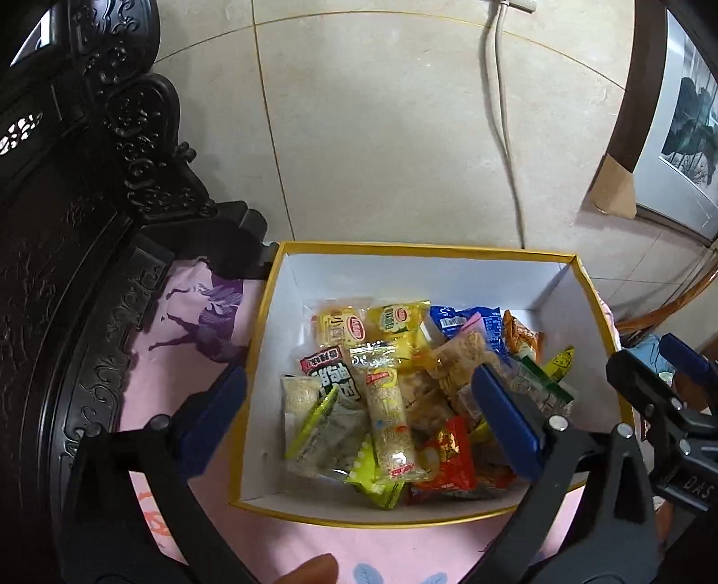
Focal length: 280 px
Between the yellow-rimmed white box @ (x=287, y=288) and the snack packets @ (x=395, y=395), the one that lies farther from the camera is the yellow-rimmed white box.
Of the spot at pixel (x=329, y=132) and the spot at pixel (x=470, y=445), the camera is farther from the spot at pixel (x=329, y=132).
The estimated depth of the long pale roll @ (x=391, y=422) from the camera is two hundred three millimetres.
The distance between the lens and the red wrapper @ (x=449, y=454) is one hundred eighty millimetres.
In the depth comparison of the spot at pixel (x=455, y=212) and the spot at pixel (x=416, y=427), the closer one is the spot at pixel (x=416, y=427).
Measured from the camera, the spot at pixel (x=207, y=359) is three hundred five millimetres away.
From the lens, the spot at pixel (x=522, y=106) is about two hundred thirty-seven millimetres away.
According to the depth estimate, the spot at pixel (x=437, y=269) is two hundred seventy-four millimetres from the camera.
